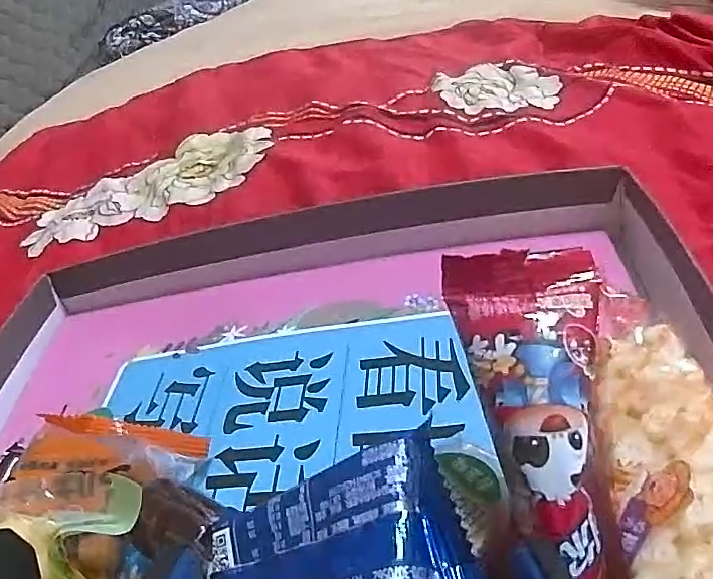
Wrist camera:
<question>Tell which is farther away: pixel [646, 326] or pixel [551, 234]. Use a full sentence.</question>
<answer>Given pixel [646, 326] and pixel [551, 234], the farther one from the lens is pixel [551, 234].</answer>
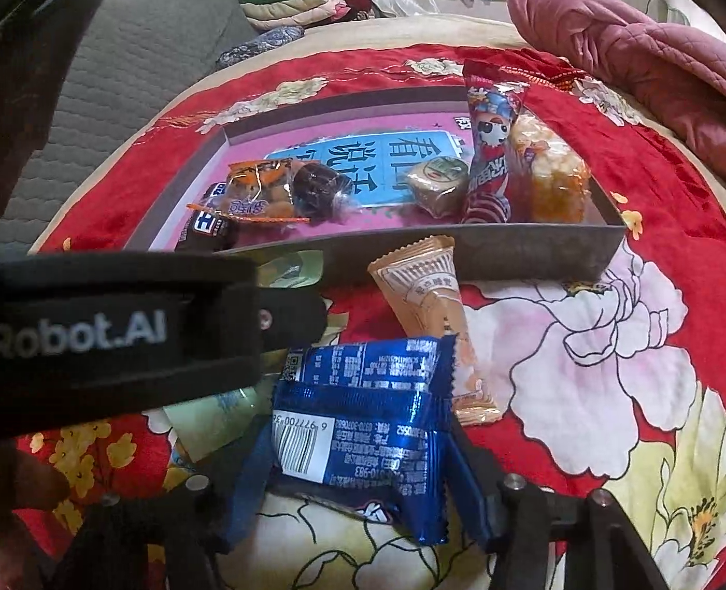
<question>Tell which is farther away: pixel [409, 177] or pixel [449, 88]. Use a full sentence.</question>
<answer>Given pixel [409, 177] and pixel [449, 88], the farther one from the lens is pixel [449, 88].</answer>
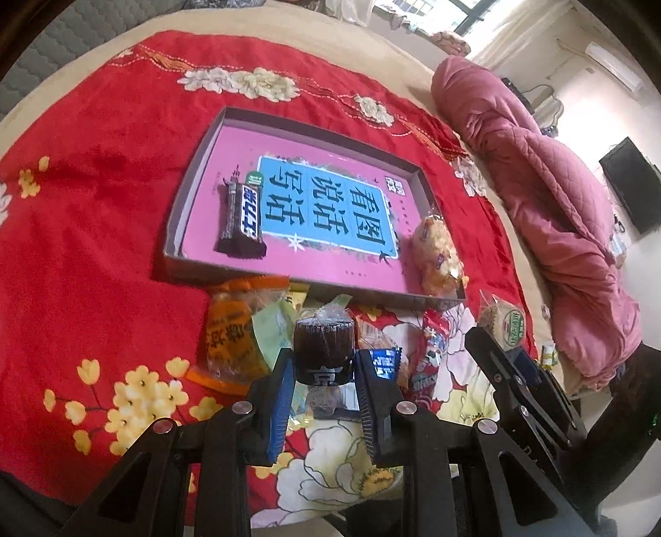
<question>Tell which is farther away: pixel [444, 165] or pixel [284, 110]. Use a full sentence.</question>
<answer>Given pixel [444, 165] and pixel [284, 110], the farther one from the lens is pixel [444, 165].</answer>
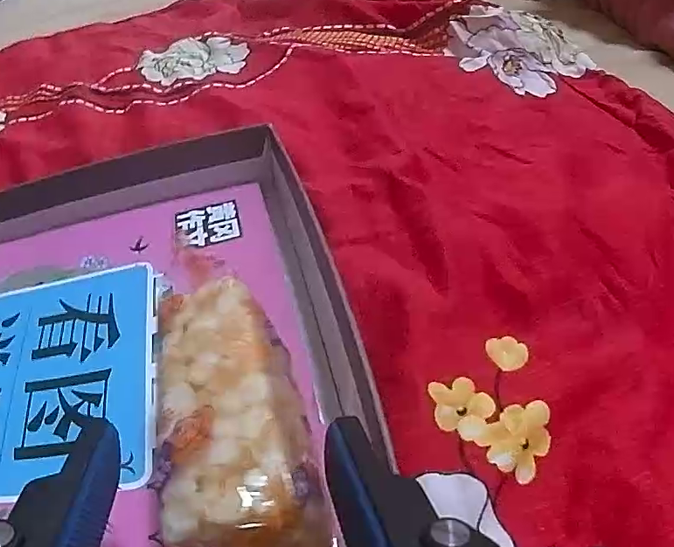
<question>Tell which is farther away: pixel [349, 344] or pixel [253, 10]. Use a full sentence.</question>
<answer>Given pixel [349, 344] and pixel [253, 10], the farther one from the lens is pixel [253, 10].</answer>
